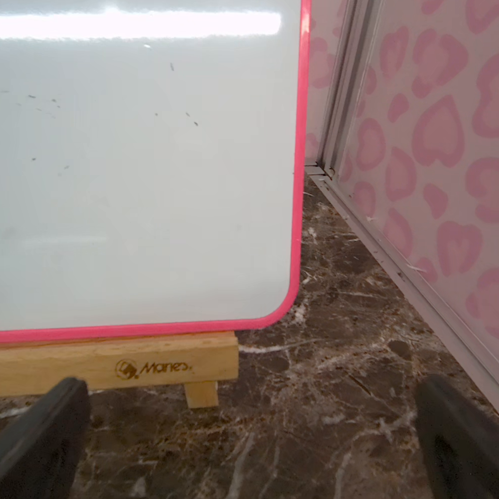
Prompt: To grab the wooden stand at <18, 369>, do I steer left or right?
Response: Relative to my fingers, the wooden stand at <18, 369> is on my left.

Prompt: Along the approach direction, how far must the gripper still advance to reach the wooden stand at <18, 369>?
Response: The approach-axis offset between the TCP and the wooden stand at <18, 369> is 0.05 m.

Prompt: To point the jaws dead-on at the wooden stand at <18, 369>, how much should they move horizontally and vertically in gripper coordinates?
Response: To center the wooden stand at <18, 369> on the tool axis, the gripper moves 0.11 m left and 0.05 m down.

